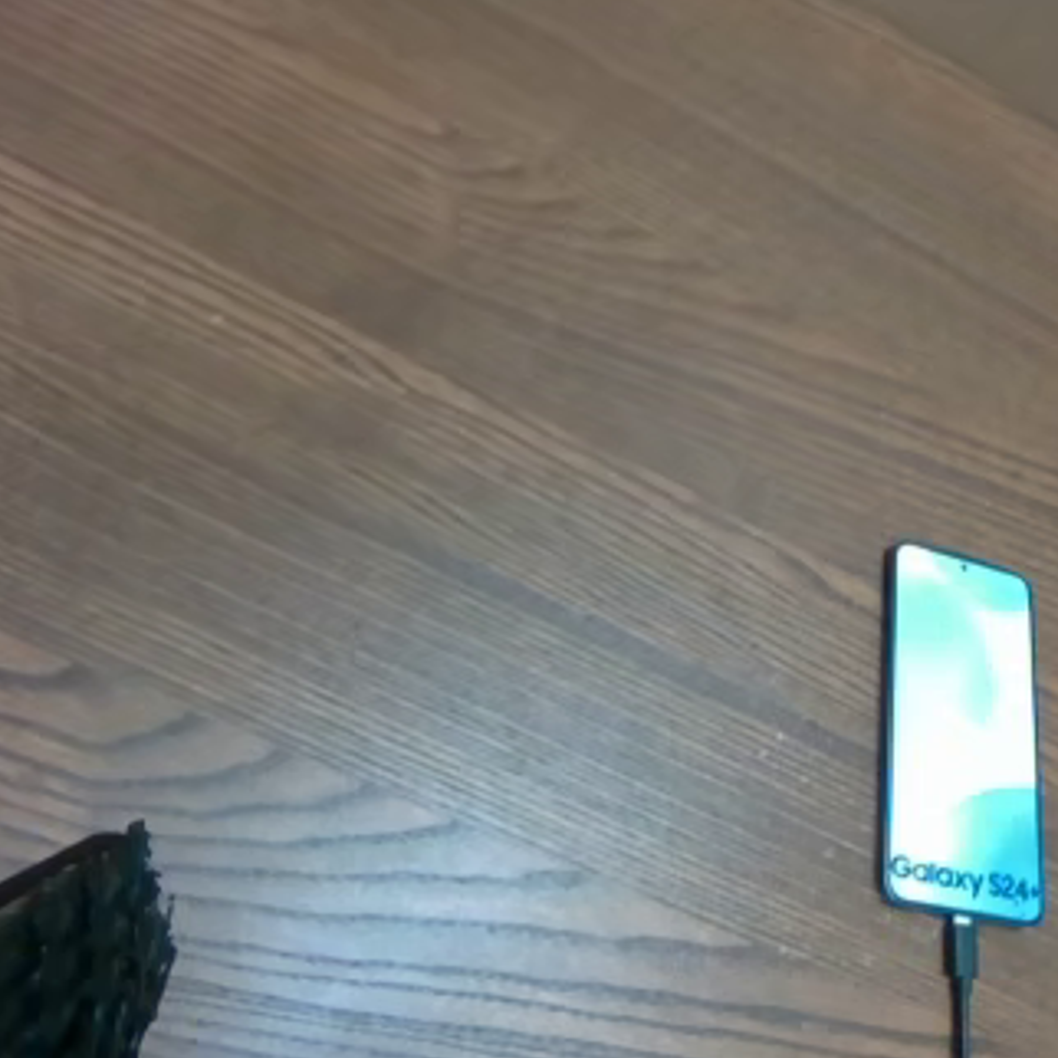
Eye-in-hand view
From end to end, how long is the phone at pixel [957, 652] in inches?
Roughly 6.1 inches at its longest.

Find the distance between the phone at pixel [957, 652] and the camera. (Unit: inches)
Roughly 18.5 inches from the viewpoint.

